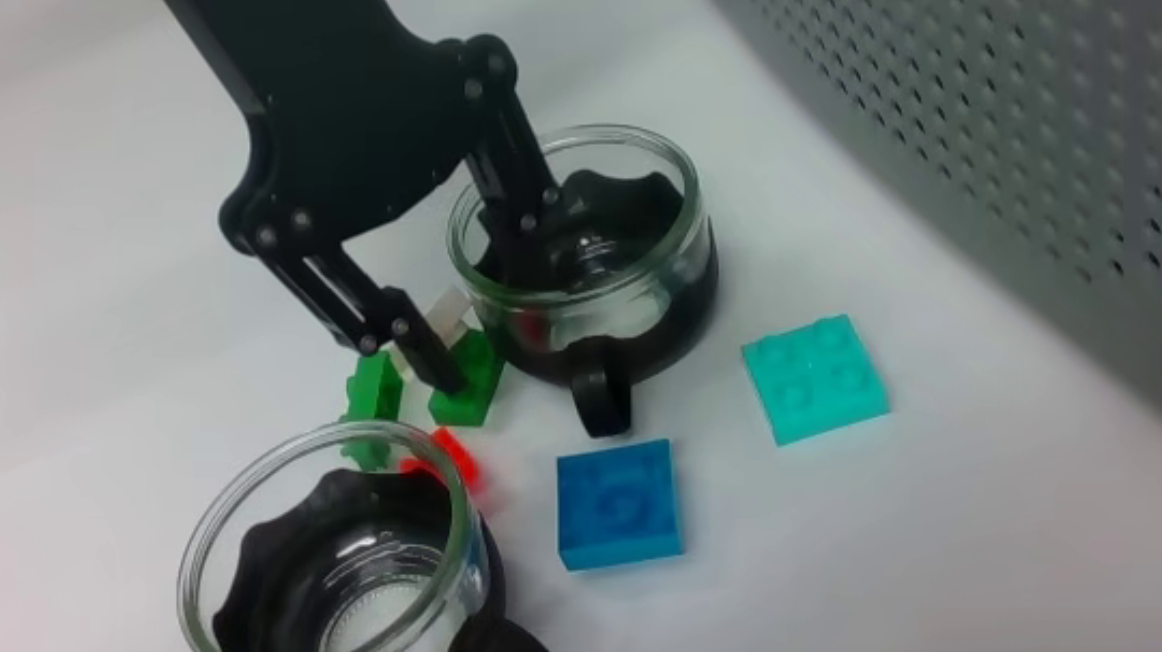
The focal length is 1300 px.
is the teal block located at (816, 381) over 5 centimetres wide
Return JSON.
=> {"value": false}
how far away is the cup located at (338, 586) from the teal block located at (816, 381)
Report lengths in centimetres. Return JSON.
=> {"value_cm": 14.4}
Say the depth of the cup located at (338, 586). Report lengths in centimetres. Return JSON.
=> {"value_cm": 36.1}
